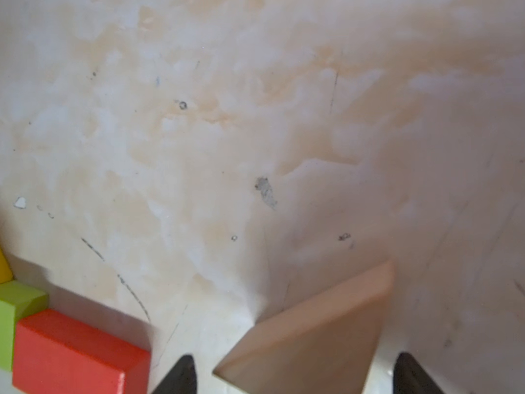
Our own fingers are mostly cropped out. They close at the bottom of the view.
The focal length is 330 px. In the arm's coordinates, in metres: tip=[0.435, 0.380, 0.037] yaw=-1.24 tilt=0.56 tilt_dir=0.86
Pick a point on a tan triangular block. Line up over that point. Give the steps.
Tan triangular block: pixel (313, 360)
Going straight down, the gripper lands at: (289, 379)
Offset right in the picture ~ 0.010 m
Offset up in the picture ~ 0.010 m
Picture right, in the arm's axes = (cos(yaw), sin(yaw)) = (cos(-1.24), sin(-1.24)) = (0.325, -0.946)
Picture up, in the arm's axes = (-sin(yaw), cos(yaw)) = (0.946, 0.325)
Move = offset right * picture right + offset up * picture up = 0.010 * (0.325, -0.946) + 0.010 * (0.946, 0.325) = (0.013, -0.006) m
Target = tip + move = (0.435, 0.380) + (0.013, -0.006) = (0.448, 0.374) m
Length of the move = sqrt(0.013**2 + (-0.006)**2) = 0.014 m
Already lined up (within 0.02 m)? 0.014 < 0.02, so yes
